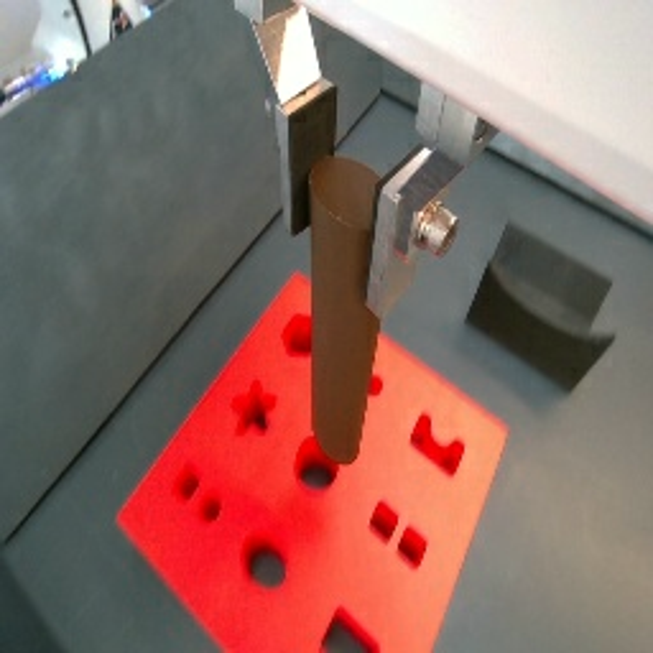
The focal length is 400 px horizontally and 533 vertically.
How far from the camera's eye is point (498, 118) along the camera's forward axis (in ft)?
0.23

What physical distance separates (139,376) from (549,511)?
16.05 inches

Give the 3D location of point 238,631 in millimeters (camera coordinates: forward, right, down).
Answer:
(275, -56, 158)

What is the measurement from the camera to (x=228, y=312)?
45.2 cm

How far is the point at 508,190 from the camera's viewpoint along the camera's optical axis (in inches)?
21.63

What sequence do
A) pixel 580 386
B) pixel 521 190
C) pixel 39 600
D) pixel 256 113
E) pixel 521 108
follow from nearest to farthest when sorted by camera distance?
pixel 521 108, pixel 39 600, pixel 580 386, pixel 256 113, pixel 521 190

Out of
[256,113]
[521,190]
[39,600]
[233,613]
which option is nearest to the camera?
[233,613]

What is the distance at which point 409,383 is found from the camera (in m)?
0.36

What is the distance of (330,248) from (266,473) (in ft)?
0.69

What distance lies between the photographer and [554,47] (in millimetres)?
61

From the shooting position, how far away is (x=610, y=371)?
42.7 centimetres

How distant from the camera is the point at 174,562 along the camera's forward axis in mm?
294

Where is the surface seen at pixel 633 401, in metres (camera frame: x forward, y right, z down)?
(0.411, 0.328, 0.057)

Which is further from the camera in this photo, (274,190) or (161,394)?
(274,190)

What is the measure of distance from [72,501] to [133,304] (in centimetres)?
14.7

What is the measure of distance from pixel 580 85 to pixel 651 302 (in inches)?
21.26

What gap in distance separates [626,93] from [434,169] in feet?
0.21

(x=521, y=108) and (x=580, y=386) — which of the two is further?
(x=580, y=386)

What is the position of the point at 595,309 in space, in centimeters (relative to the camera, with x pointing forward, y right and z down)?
(44.3, 31.0, -1.6)

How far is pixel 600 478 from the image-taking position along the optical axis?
37.6cm

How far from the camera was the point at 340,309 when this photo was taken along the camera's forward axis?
0.548ft

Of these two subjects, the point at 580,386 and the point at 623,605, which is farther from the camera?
the point at 580,386

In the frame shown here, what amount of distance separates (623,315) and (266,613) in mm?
460
